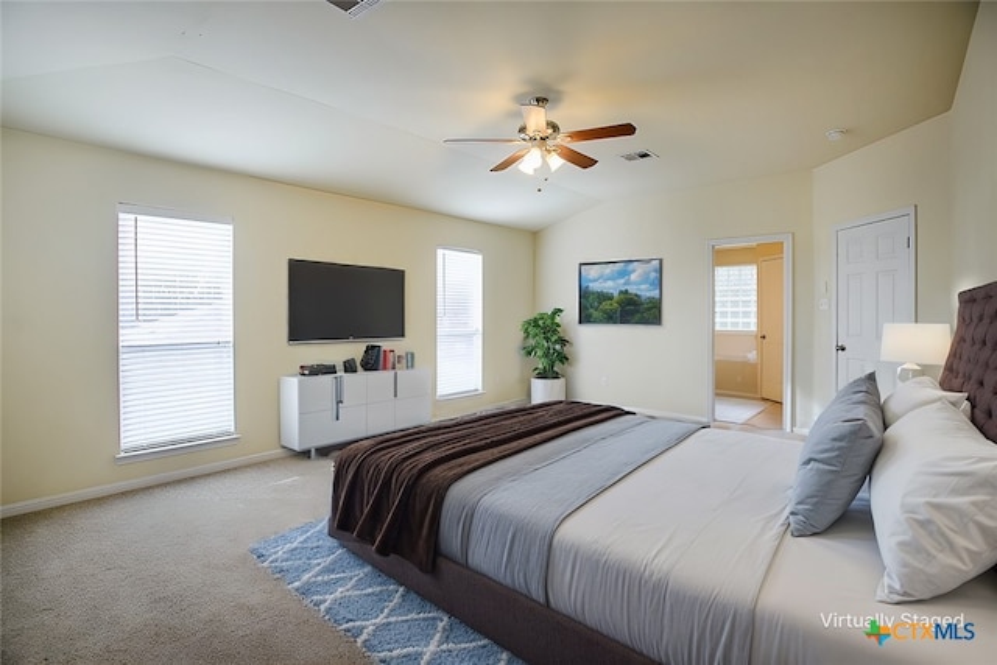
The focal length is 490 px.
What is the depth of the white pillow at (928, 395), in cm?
194.3
